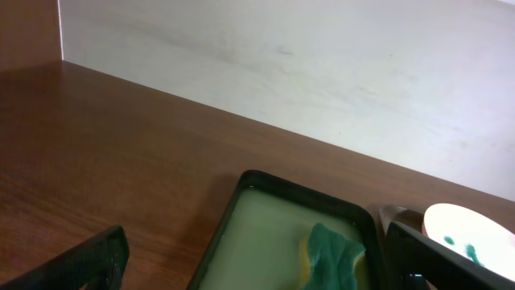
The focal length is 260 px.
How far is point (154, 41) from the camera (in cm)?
60.3
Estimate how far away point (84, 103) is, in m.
0.492
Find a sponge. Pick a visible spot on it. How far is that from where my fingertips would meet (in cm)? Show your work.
Where the fingertips would meet: at (257, 238), depth ≈ 9.5 cm
Sponge: at (331, 254), depth ≈ 29.5 cm
Forward = object depth - fingertip depth = 29.5 - 9.5 = 20.0 cm
Right of the fingertips ≈ 8.2 cm
Down from the fingertips ≈ 8.9 cm
Straight-line distance = √(forward² + right² + down²) = √(20.0² + 8.2² + 8.9²) = 23.4 cm
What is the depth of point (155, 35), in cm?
59.7
